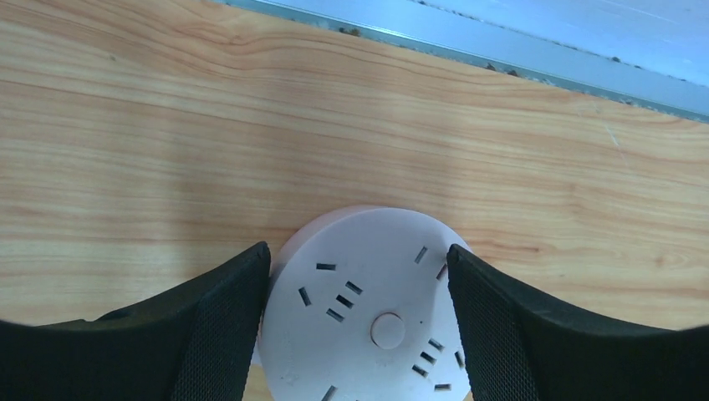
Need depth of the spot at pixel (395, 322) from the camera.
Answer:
5.5 inches
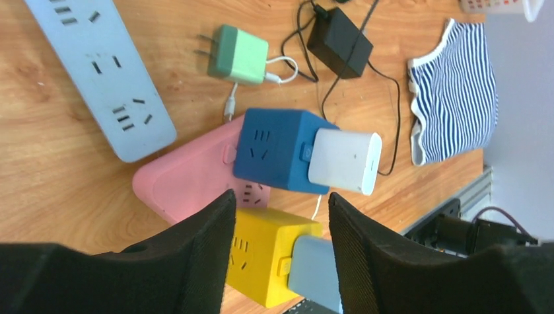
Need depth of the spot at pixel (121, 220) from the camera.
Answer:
8.9 inches
